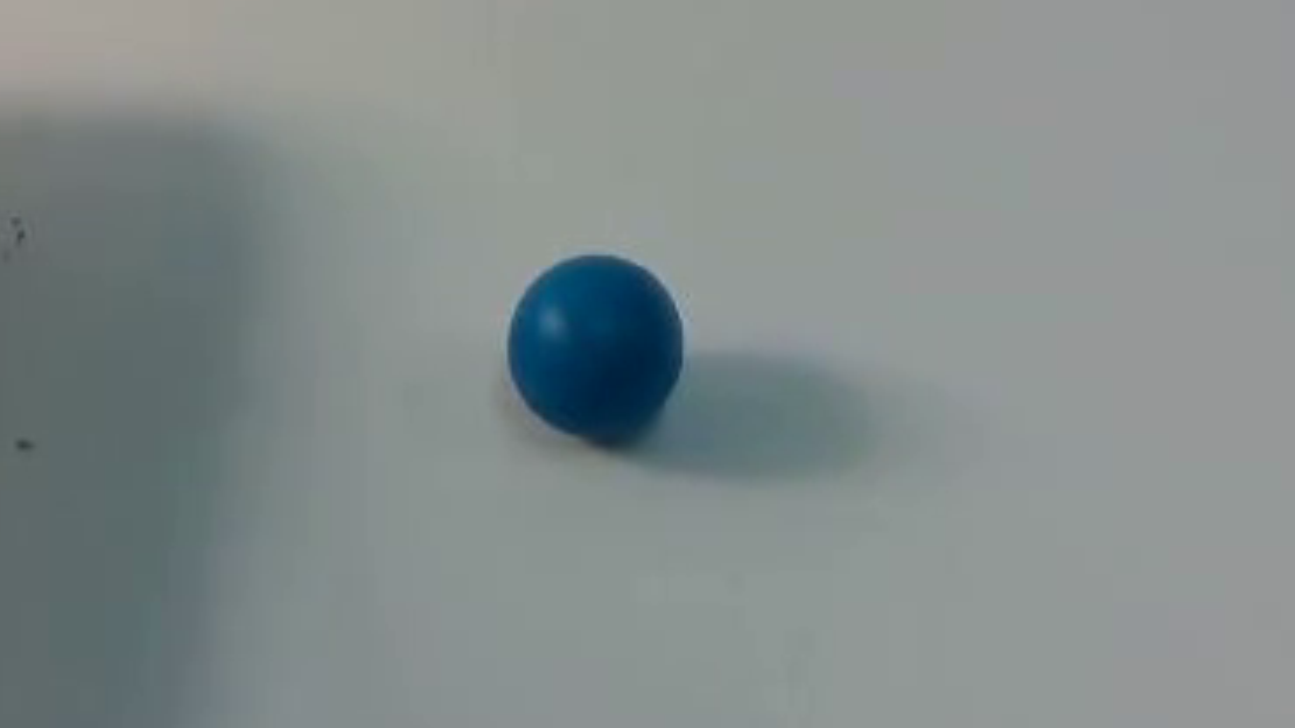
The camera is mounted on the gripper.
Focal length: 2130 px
What's the actual width across the small blue ball?
A) 2.4 centimetres
B) 7.3 centimetres
C) 4.2 centimetres
D) 12.9 centimetres
C)
distance camera the small blue ball
A) 49.7 centimetres
B) 23.2 centimetres
A)
